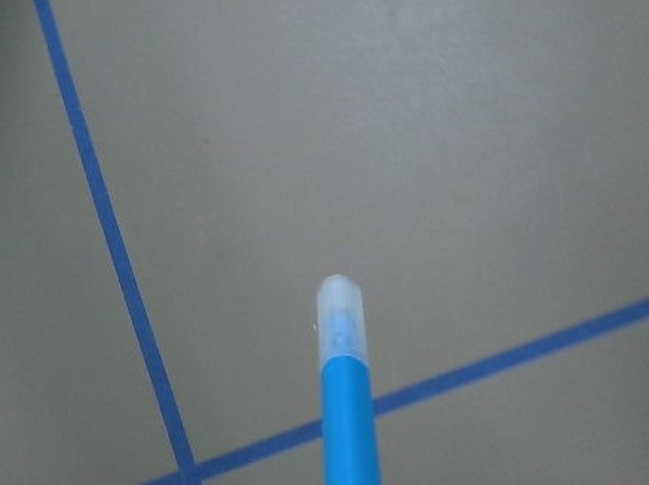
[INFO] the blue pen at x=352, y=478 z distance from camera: 175 mm
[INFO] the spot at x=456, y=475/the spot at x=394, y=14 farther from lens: the spot at x=394, y=14
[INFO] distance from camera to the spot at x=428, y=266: 388 mm
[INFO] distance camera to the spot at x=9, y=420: 389 mm
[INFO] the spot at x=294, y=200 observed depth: 408 mm
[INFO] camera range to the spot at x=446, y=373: 371 mm
